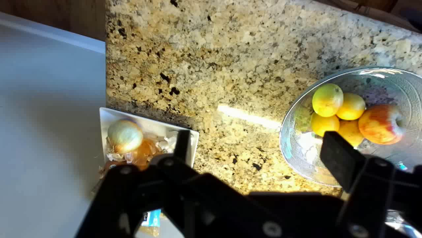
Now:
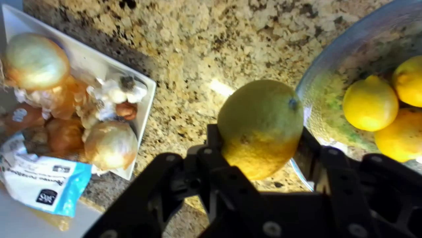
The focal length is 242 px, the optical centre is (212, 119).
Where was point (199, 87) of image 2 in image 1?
[224, 128]
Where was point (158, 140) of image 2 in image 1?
[202, 165]
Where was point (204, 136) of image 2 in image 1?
[233, 156]
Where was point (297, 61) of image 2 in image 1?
[280, 105]
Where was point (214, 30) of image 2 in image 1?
[228, 97]
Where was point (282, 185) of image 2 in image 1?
[289, 176]
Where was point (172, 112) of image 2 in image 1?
[209, 146]
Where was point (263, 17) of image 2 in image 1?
[255, 86]
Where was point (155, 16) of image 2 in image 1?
[192, 96]
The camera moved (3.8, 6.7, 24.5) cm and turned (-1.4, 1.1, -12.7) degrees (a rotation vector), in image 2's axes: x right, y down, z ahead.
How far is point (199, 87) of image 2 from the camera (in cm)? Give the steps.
In image 1: (224, 128)
Lens distortion: small
With the camera's turn undone = (224, 128) rotated by (1.4, -1.1, 12.7) degrees = (218, 124)
Parallax in y = 124 − 87 = 37 px
Pixels from centre = 124 − 119 = 5 px
Depth = (focal length × move down − pixels from centre × move ahead) ÷ parallax = (242 × 6.7 − 5 × 24.5) ÷ 37 = (1621.4 − 122.5) ÷ 37 = 1498.9 ÷ 37 = 40.5 cm
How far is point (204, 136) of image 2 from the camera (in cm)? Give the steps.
In image 1: (233, 156)
Lens distortion: small
With the camera's turn undone = (233, 156) rotated by (1.4, -1.1, 12.7) degrees = (220, 153)
Parallax in y = 153 − 136 = 17 px
Pixels from centre = 153 − 119 = 34 px
Depth = (focal length × move down − pixels from centre × move ahead) ÷ parallax = (242 × 6.7 − 34 × 24.5) ÷ 17 = (1621.4 − 833) ÷ 17 = 788.4 ÷ 17 = 46.4 cm
